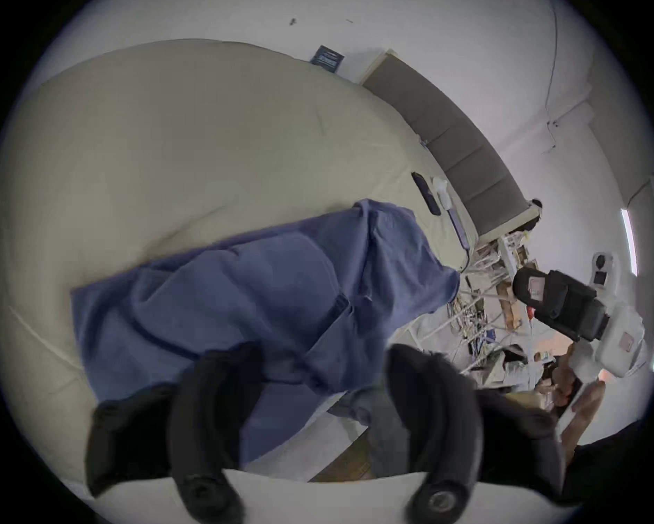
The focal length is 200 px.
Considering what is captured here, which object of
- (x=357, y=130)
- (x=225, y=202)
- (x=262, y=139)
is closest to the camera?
(x=225, y=202)

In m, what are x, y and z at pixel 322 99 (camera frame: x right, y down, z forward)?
(-0.013, -0.472, 0.449)

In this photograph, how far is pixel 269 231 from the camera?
0.198m

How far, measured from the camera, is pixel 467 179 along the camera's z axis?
0.685 m

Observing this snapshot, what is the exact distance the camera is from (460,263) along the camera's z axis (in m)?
0.545

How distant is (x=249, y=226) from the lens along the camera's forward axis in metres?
0.198

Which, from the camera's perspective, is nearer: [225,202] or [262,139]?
[225,202]

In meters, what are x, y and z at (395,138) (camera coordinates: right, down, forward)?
(0.256, -0.464, 0.620)

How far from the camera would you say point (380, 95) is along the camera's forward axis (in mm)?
839

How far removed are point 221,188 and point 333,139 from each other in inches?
11.30

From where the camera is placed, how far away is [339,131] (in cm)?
40.4

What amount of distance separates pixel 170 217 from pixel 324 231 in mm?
164

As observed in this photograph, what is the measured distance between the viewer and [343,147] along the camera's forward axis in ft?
1.245

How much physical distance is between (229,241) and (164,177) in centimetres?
11.3

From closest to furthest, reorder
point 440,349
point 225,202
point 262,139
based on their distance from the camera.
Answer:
point 225,202 < point 262,139 < point 440,349

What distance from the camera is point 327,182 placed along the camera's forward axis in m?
0.301

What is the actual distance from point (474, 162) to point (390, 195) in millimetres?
630

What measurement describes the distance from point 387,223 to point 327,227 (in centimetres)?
8.2

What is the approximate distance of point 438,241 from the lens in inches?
19.50

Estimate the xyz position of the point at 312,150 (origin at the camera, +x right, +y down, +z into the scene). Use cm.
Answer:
(-2.5, -19.8, 31.4)

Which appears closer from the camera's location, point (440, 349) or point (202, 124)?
point (202, 124)

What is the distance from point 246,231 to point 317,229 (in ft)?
0.252
